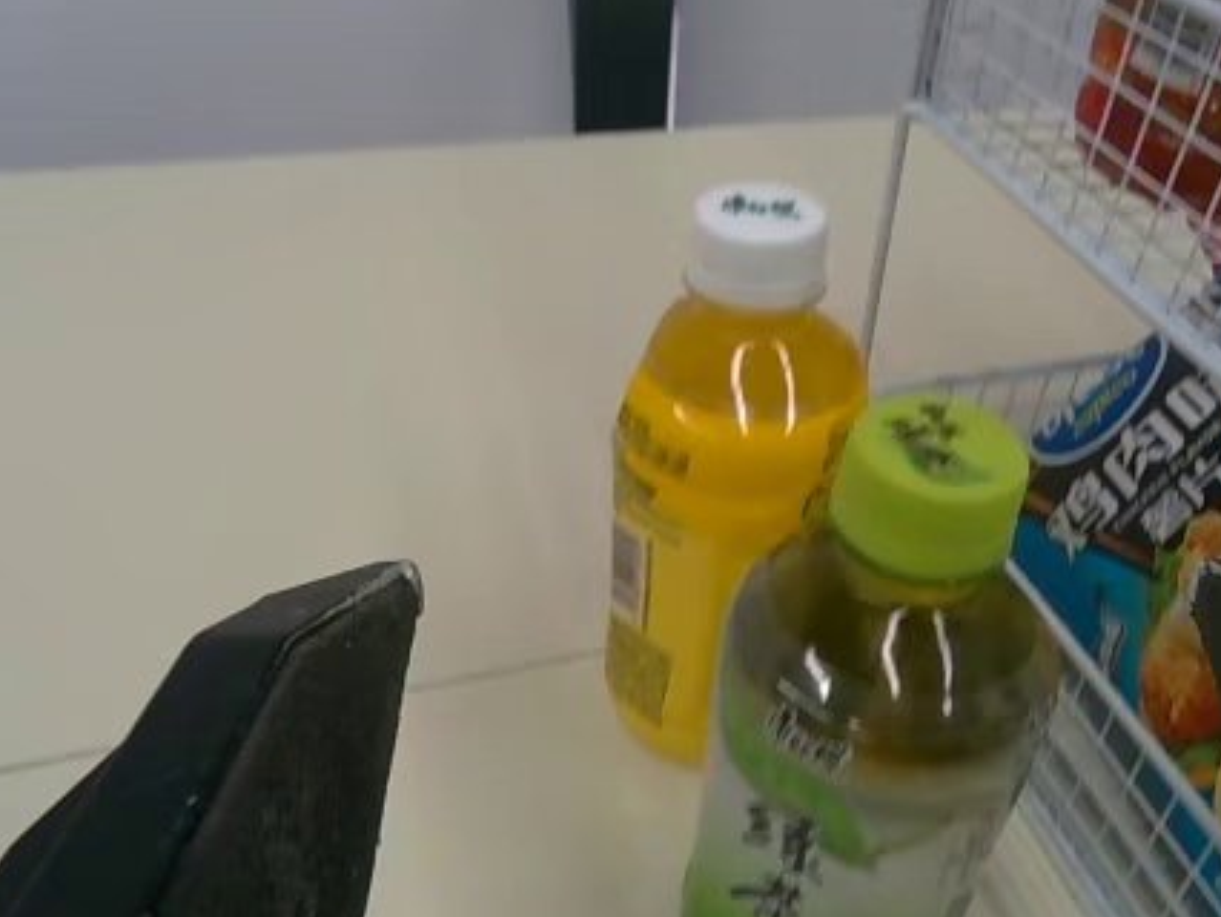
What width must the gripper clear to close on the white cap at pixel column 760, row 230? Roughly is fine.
1 inch
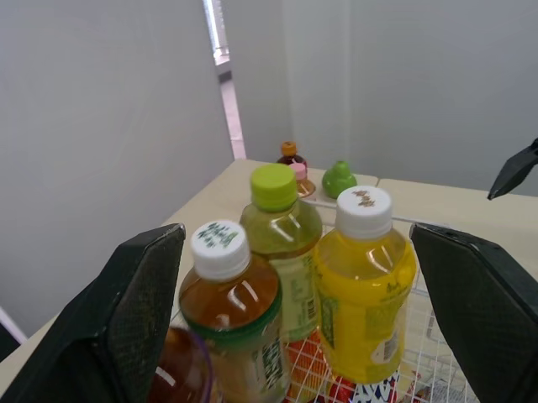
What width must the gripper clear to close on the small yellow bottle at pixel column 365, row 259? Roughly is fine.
2 inches
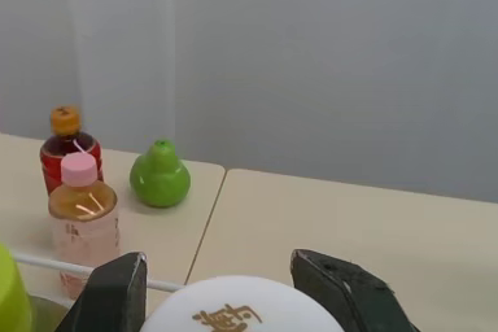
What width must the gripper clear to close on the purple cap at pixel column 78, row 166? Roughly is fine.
1 inch
